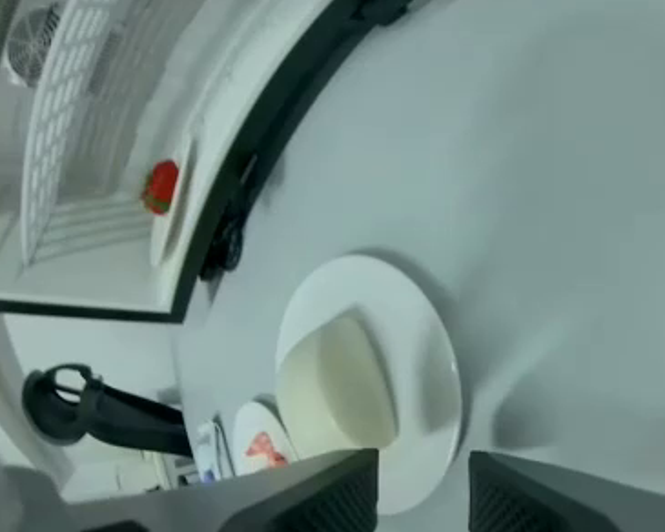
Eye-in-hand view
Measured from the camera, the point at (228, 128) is 25.1 centimeters away.
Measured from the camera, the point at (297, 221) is 24.3 centimeters away.
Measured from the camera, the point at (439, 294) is 12.9 centimeters away.
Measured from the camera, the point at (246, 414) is 25.7 centimeters away.
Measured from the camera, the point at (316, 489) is 6.0 centimeters away.
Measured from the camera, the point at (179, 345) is 56.1 centimeters away.
